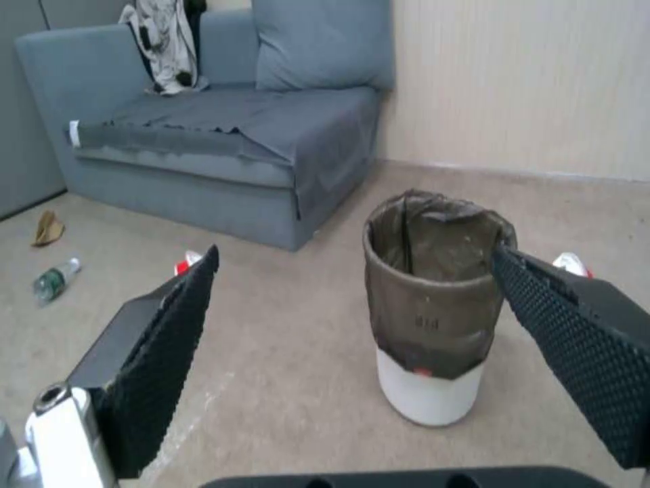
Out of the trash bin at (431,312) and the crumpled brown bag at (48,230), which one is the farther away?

the crumpled brown bag

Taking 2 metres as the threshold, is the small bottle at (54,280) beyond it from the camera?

no

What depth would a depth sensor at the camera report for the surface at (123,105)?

1.60 metres

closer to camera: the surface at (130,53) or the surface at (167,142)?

the surface at (167,142)

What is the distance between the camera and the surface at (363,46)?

1.41 metres

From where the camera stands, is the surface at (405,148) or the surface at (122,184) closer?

the surface at (122,184)

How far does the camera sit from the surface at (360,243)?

1.13 metres

